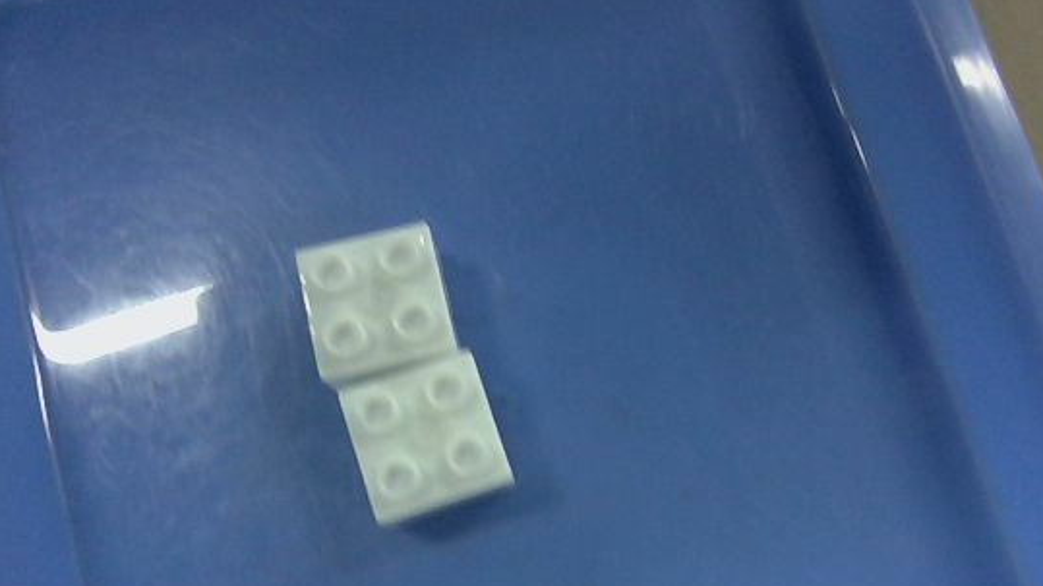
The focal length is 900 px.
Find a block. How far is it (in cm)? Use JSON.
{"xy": [422, 426], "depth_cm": 20.7}
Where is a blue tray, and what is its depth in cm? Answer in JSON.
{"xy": [831, 455], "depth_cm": 22.5}
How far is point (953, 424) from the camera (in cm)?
22.4
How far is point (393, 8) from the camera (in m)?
0.245
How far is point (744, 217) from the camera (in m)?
0.235
